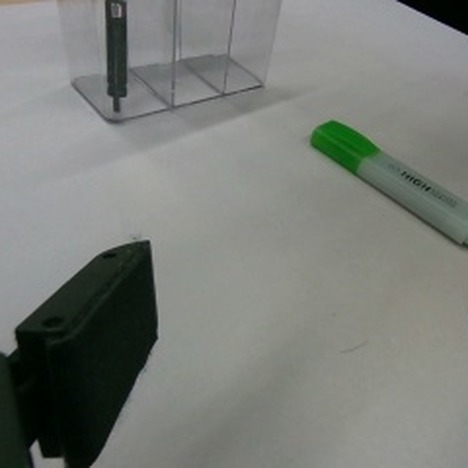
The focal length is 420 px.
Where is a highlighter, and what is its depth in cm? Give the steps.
Position in the image: (445, 211)
Opposite edges: (390, 198), (409, 168)
Span in the image = sqrt((409 - 390)^2 + (198 - 168)^2) = 36 px
Real span: about 2.2 cm
Depth = focal length * real span / span in the image = 420 * 2.2 / 36 = 25.7 cm
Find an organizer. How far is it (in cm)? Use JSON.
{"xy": [164, 53], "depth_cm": 24.6}
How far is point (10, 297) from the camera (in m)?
0.17
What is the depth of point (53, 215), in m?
0.20
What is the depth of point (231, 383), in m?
0.16
